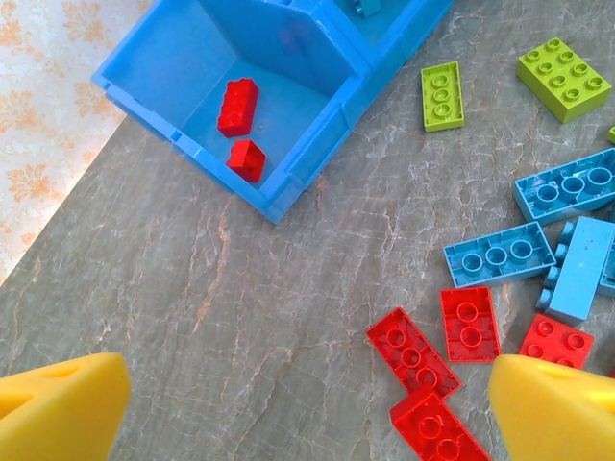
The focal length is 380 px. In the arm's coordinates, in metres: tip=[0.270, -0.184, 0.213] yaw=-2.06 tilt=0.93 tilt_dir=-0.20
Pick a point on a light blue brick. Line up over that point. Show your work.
Light blue brick: pixel (517, 254)
Spot straight below the gripper: (410, 389)
Offset right in the image ≈ 0.081 m
Offset up in the image ≈ 0.084 m
Image right, in the arm's axes = (cos(yaw), sin(yaw)) = (cos(-2.06), sin(-2.06)) = (-0.470, -0.883)
Image up, in the arm's axes = (-sin(yaw), cos(yaw)) = (0.883, -0.470)
Move = offset right × image right + offset up × image up = 0.081 × (-0.470, -0.883) + 0.084 × (0.883, -0.470) = (0.036, -0.111) m
Target = tip + move = (0.270, -0.184) + (0.036, -0.111) = (0.306, -0.295) m
Length of the move = √(0.036² + (-0.111)²) = 0.117 m
Lined up before the move (within 0.02 m)? 0.117 ≥ 0.02, so no
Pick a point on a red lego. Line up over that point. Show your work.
Red lego: pixel (471, 330)
Spot straight below the gripper: (410, 389)
Offset right in the image ≈ 0.042 m
Offset up in the image ≈ 0.035 m
Image right, in the arm's axes = (cos(yaw), sin(yaw)) = (cos(-2.06), sin(-2.06)) = (-0.470, -0.883)
Image up, in the arm's axes = (-sin(yaw), cos(yaw)) = (0.883, -0.470)
Move = offset right × image right + offset up × image up = 0.042 × (-0.470, -0.883) + 0.035 × (0.883, -0.470) = (0.011, -0.054) m
Target = tip + move = (0.270, -0.184) + (0.011, -0.054) = (0.281, -0.238) m
Length of the move = √(0.011² + (-0.054)²) = 0.055 m
Lined up before the move (within 0.02 m)? 0.055 ≥ 0.02, so no
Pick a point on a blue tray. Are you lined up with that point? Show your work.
Blue tray: pixel (319, 60)
Spot straight below the gripper: (410, 389)
Offset right in the image ≈ -0.041 m
Offset up in the image ≈ 0.271 m
Image right, in the arm's axes = (cos(yaw), sin(yaw)) = (cos(-2.06), sin(-2.06)) = (-0.470, -0.883)
Image up, in the arm's axes = (-sin(yaw), cos(yaw)) = (0.883, -0.470)
Move = offset right × image right + offset up × image up = -0.041 × (-0.470, -0.883) + 0.271 × (0.883, -0.470) = (0.259, -0.091) m
Target = tip + move = (0.270, -0.184) + (0.259, -0.091) = (0.529, -0.275) m
Length of the move = √(0.259² + (-0.091)²) = 0.275 m
Lined up (within 0.02 m)? 0.275 ≥ 0.02, so no
